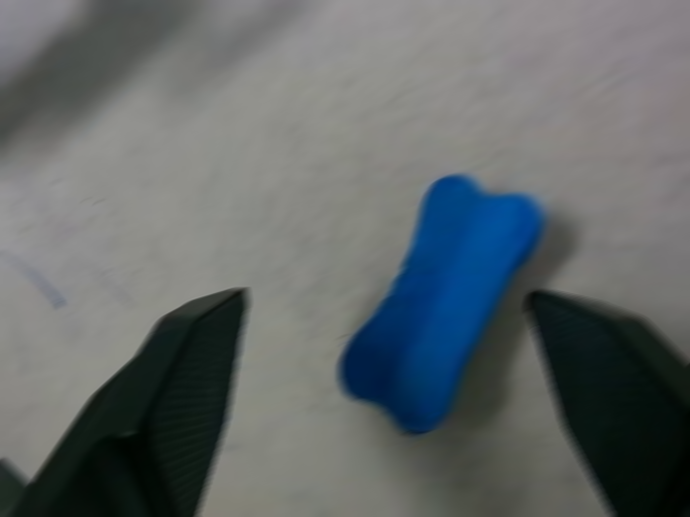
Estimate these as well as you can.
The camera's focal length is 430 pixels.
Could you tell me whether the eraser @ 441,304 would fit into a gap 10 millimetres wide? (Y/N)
N

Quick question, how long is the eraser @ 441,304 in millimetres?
66

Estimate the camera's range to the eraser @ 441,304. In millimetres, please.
113

